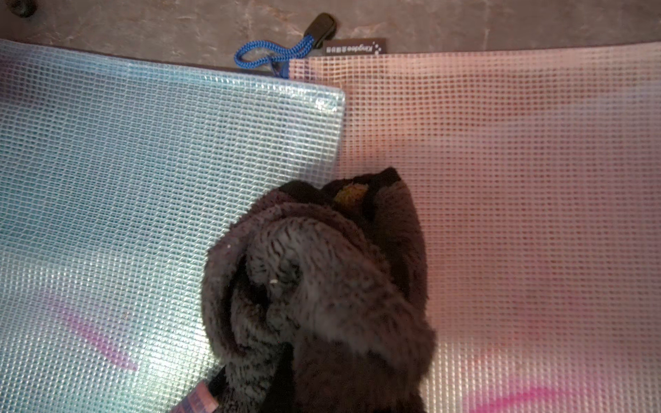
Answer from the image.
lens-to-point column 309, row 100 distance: 13.5 cm
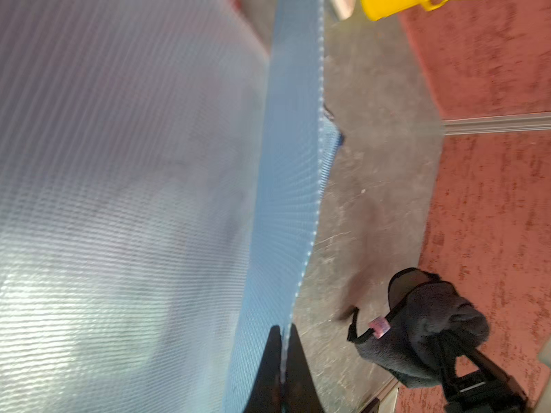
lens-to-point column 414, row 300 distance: 31.6 cm
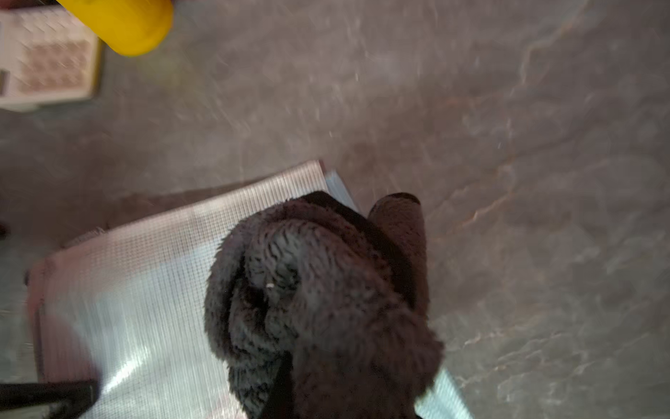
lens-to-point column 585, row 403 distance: 17.6 cm
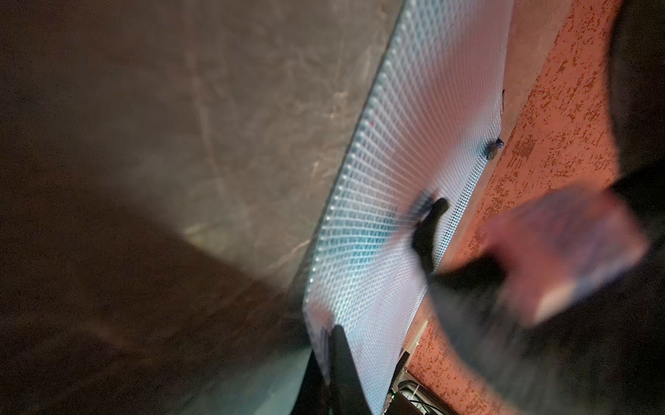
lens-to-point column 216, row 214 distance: 3.9 cm
